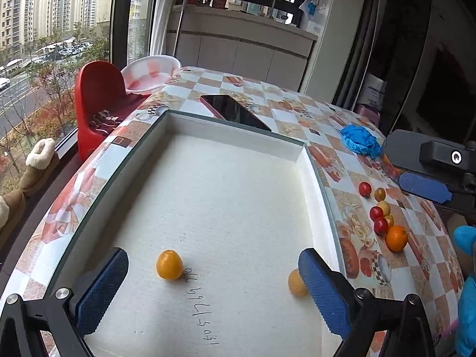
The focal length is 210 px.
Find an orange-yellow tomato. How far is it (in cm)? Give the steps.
Position in the image: (170, 265)
Edges: (155, 265), (183, 265)
Apparent size = 183 - 155 = 28 px
True size ≈ 1.9 cm
Distance = focal length · true size / apparent size = 210 · 1.9 / 28 = 14.2 cm
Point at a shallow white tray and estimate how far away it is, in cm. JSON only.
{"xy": [228, 178], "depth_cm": 24.4}
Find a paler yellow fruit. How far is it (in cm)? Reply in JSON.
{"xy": [294, 283], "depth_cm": 14.7}
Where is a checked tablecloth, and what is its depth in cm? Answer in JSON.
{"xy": [282, 108], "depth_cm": 47.5}
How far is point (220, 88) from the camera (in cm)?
50.2
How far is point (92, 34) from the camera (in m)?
1.122
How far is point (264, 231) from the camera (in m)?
0.197
